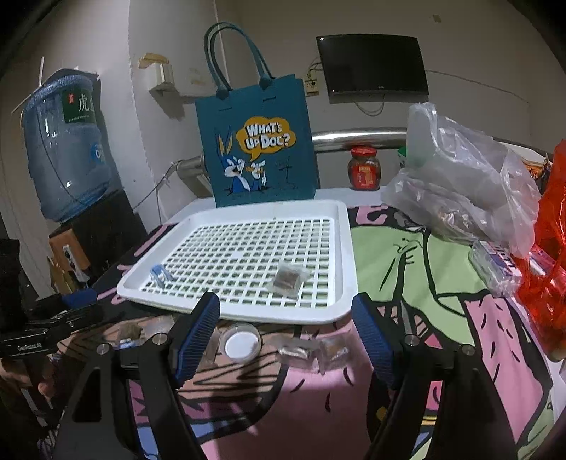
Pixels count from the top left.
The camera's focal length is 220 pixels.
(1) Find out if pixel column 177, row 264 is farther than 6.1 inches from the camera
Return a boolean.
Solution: true
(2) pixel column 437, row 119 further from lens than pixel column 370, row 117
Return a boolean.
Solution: false
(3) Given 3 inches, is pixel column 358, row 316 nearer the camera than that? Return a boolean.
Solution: false
